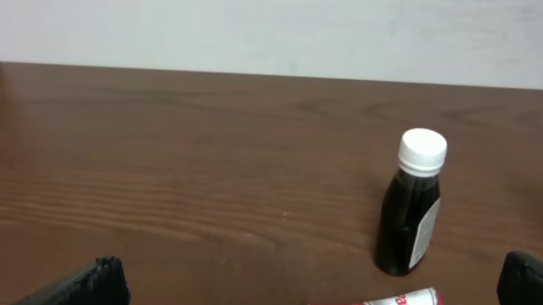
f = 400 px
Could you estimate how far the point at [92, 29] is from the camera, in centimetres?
62.2 centimetres
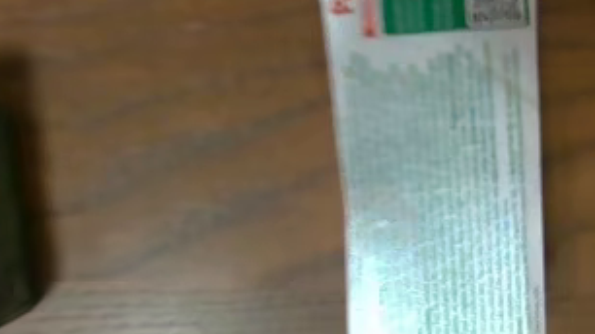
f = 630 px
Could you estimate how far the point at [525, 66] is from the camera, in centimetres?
14.1 centimetres
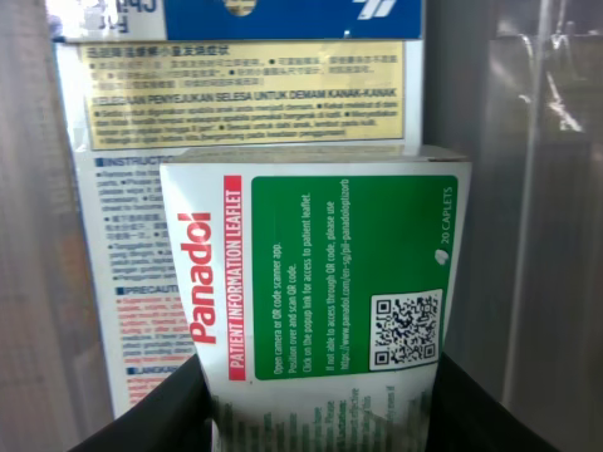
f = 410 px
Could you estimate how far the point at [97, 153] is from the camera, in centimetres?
9.5 centimetres
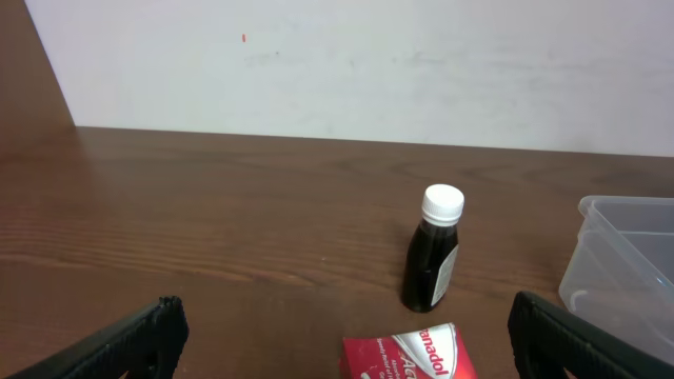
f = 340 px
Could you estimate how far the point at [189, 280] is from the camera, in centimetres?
32.8 centimetres
